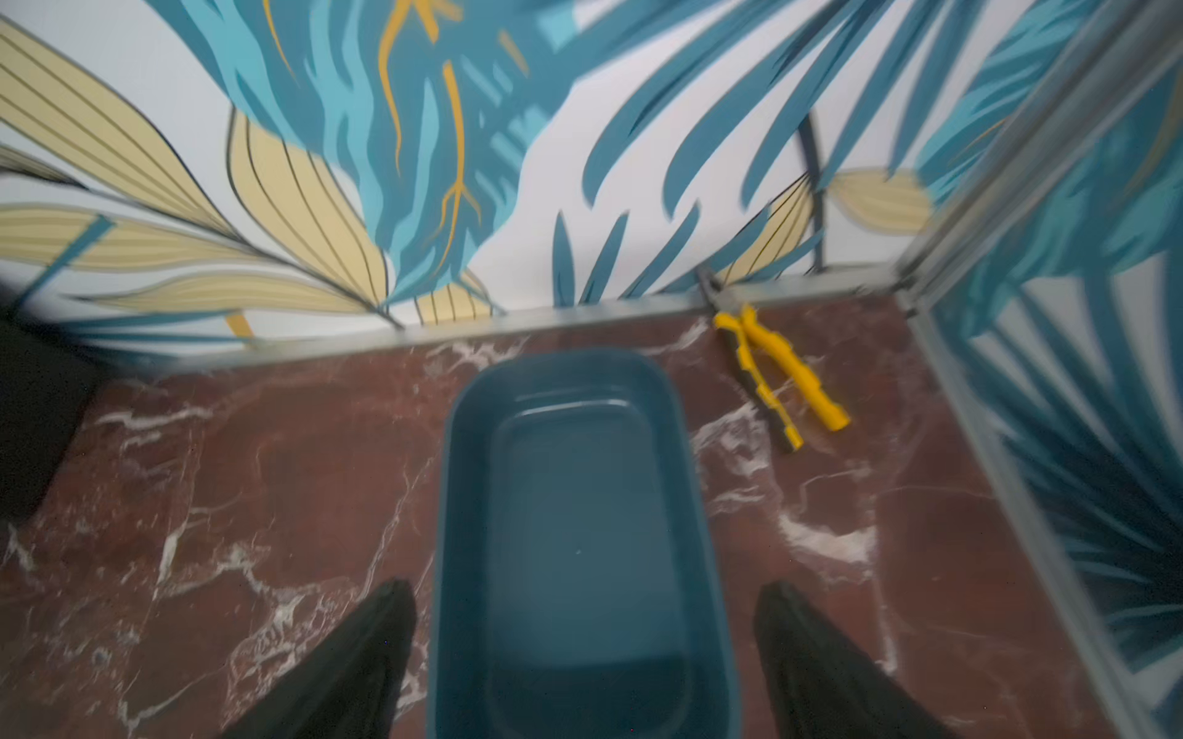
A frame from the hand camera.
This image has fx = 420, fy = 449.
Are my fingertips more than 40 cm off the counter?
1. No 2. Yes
1.
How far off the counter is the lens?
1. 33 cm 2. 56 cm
1.
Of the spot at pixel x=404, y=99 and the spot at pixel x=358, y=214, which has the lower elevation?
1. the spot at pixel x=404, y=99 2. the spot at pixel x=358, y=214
2.
